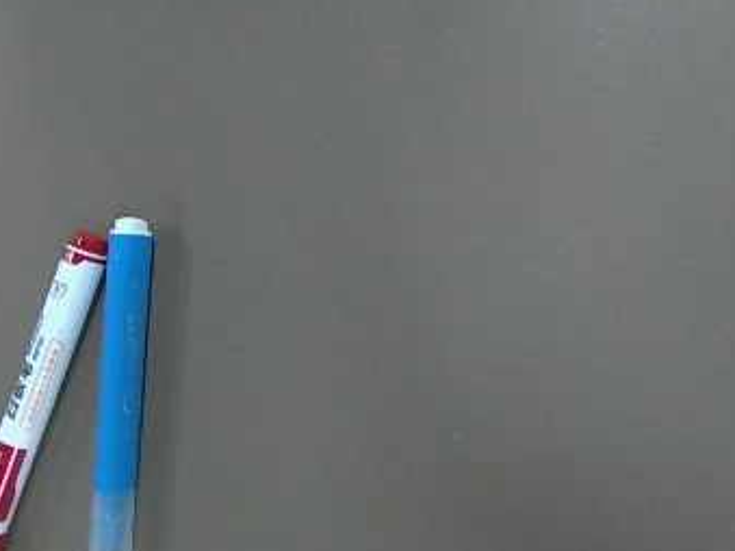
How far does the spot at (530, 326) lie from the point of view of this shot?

About 35.6cm.

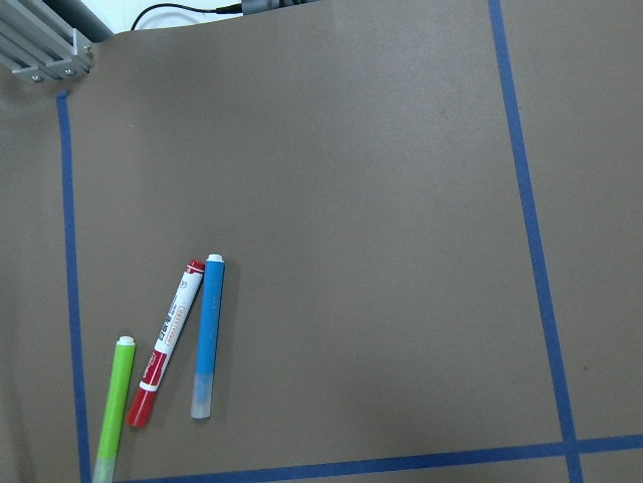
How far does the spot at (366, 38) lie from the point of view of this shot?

About 41.1cm.

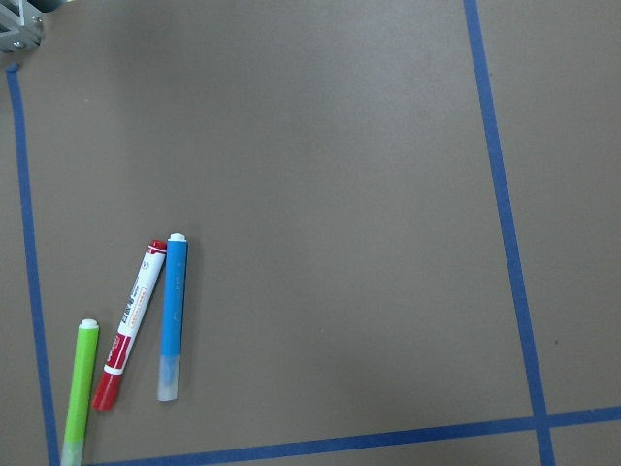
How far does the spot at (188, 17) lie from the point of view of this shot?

About 38.9cm.

